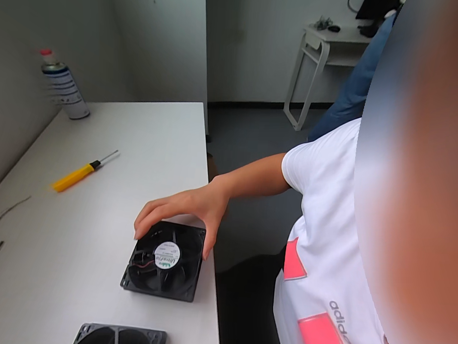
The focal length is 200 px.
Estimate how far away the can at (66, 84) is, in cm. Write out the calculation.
Opposite edges: (42, 49), (77, 119)
Real size across the view ≈ 19.0 cm
Size in the image = sqrt((77 - 42)^2 + (119 - 49)^2) = 78 px
Distance from the camera = focal length * real size / size in the image = 200 * 19.0 / 78 = 48.7 cm
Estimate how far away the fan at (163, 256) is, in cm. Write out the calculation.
Opposite edges: (132, 252), (200, 267)
Real size across the view ≈ 9.9 cm
Size in the image = sqrt((200 - 132)^2 + (267 - 252)^2) = 70 px
Distance from the camera = focal length * real size / size in the image = 200 * 9.9 / 70 = 28.3 cm
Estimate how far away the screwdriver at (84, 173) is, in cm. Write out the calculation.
Opposite edges: (54, 189), (119, 151)
Real size across the view ≈ 15.4 cm
Size in the image = sqrt((119 - 54)^2 + (189 - 151)^2) = 75 px
Distance from the camera = focal length * real size / size in the image = 200 * 15.4 / 75 = 41.1 cm
